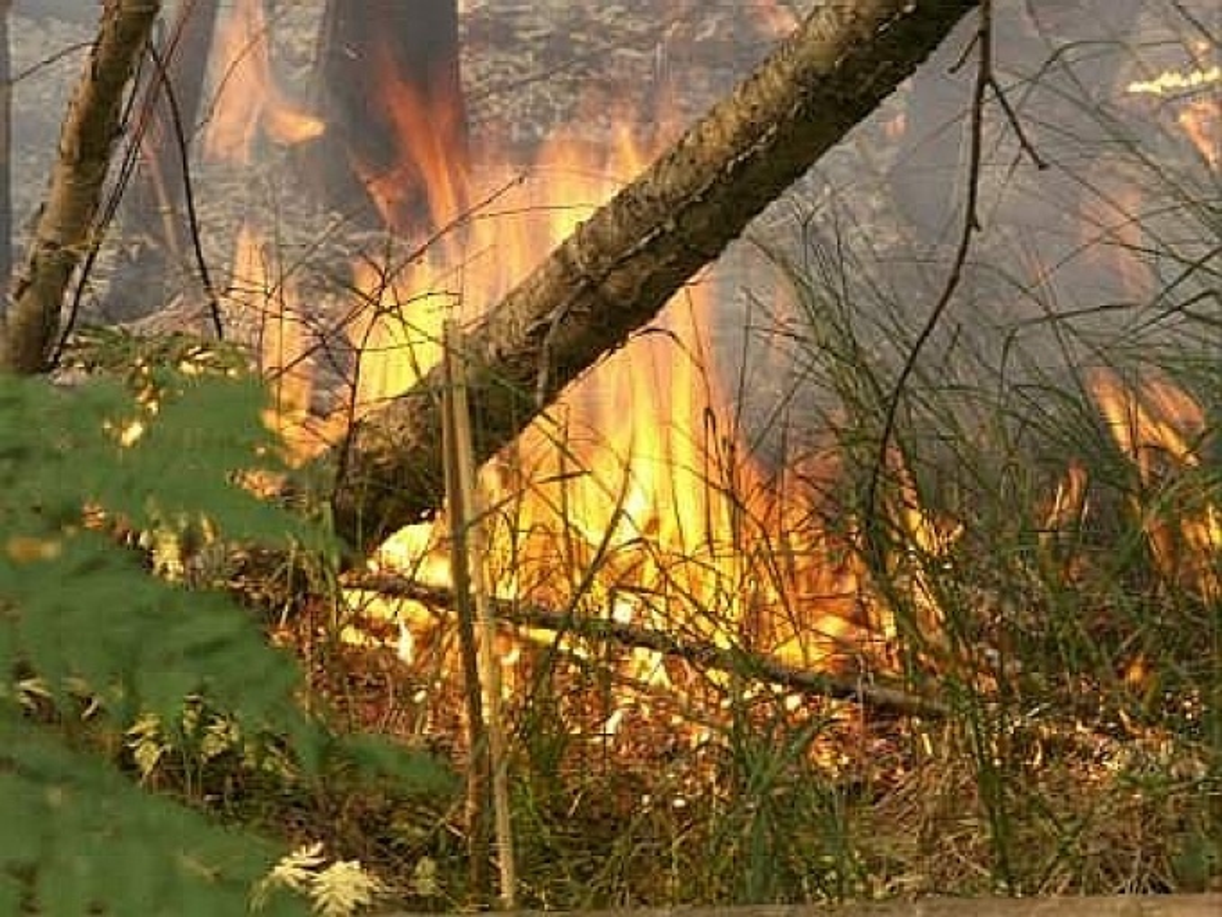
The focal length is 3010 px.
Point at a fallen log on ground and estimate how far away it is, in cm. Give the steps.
Position in the image: (674, 649)
Opposite edges: (351, 579), (944, 709)
Size in pixels = sqrt((944 - 351)**2 + (709 - 579)**2) = 607 px
Actual size ~ 100.6 cm
Depth = focal length * actual size / size in pixels = 3010 * 100.6 / 607 = 498.9 cm
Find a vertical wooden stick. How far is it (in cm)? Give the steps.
Position in the image: (482, 606)
Opposite edges: (450, 326), (514, 903)
Size in pixels = sqrt((514 - 450)**2 + (903 - 326)**2) = 581 px
Actual size ~ 87.5 cm
Depth = focal length * actual size / size in pixels = 3010 * 87.5 / 581 = 453.3 cm
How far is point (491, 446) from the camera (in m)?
5.24
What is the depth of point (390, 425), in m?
5.37
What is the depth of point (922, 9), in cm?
469.3
